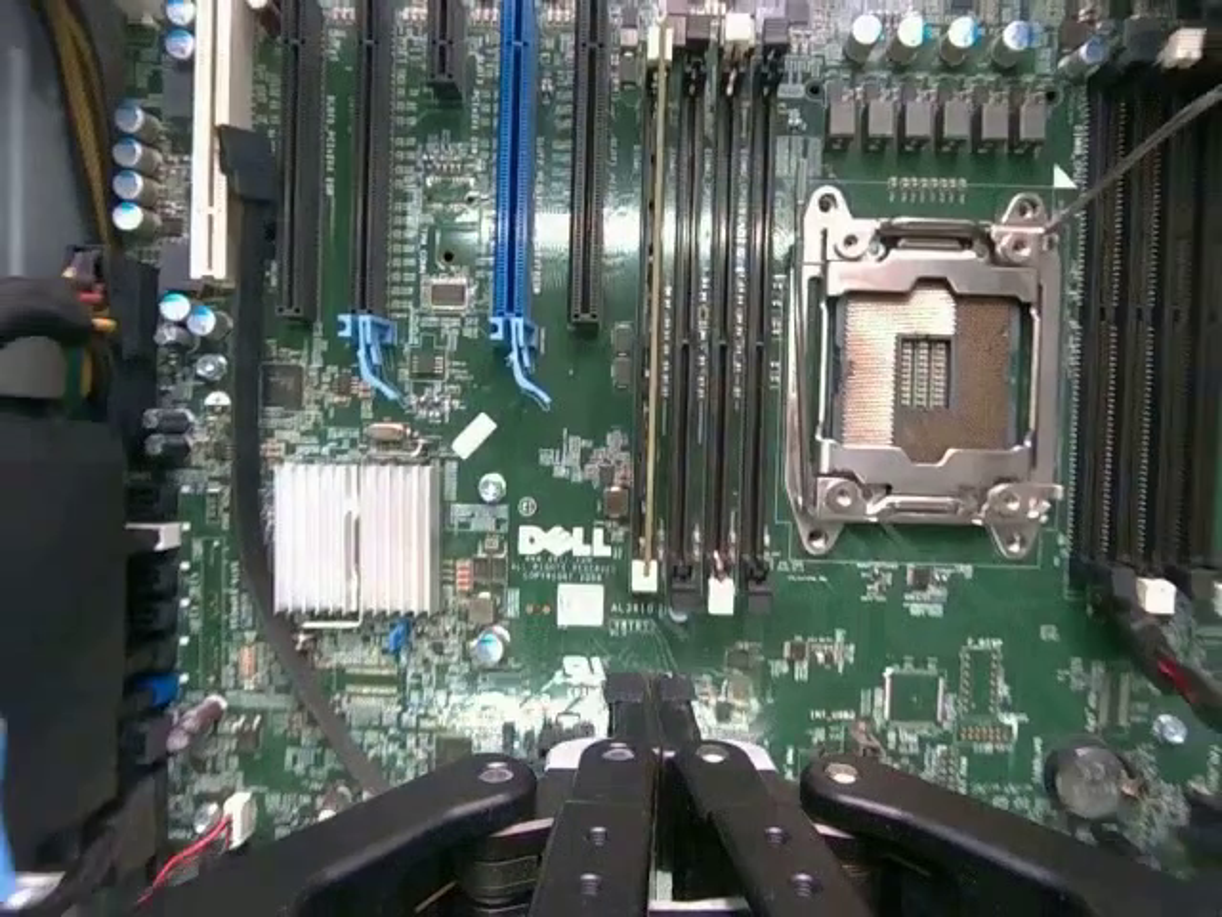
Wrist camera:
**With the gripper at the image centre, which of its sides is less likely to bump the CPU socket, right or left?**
left

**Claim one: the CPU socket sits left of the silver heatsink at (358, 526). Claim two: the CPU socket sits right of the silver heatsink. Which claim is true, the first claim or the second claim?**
the second claim

